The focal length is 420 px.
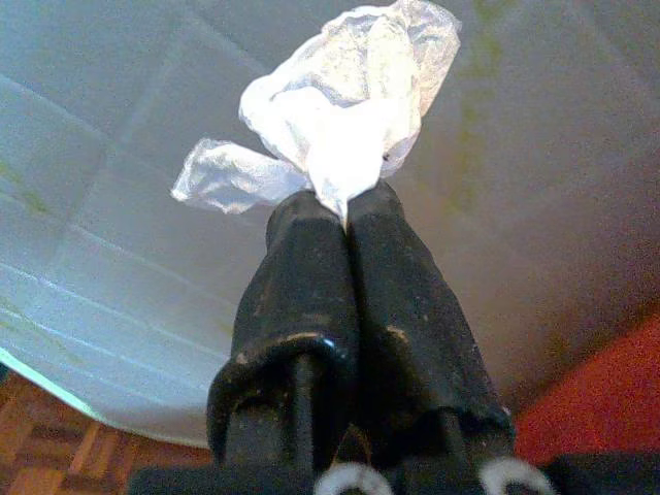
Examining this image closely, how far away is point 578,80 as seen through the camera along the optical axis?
197 mm

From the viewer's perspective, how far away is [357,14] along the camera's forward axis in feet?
0.314

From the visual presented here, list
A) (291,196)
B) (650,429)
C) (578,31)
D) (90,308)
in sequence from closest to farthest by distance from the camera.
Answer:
(291,196)
(578,31)
(650,429)
(90,308)

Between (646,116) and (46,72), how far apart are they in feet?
1.003

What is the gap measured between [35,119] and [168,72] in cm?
9.5

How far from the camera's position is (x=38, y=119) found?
0.241 m

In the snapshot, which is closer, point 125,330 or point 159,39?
point 159,39

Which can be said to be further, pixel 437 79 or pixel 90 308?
pixel 90 308

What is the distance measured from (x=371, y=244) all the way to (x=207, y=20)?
171mm

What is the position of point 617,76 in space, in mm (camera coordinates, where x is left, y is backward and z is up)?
(-135, -193, 78)

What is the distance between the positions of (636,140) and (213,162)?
224mm

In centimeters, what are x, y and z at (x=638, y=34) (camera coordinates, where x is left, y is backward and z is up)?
(-13.4, -18.0, 9.0)

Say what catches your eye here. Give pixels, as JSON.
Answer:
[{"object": "crumpled white tissue", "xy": [340, 114]}]

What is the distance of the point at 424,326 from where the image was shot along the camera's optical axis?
0.057 metres

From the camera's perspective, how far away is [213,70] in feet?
0.684

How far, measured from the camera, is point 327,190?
3.28 inches

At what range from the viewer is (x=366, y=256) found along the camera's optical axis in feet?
0.214

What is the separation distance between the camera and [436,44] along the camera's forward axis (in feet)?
0.336
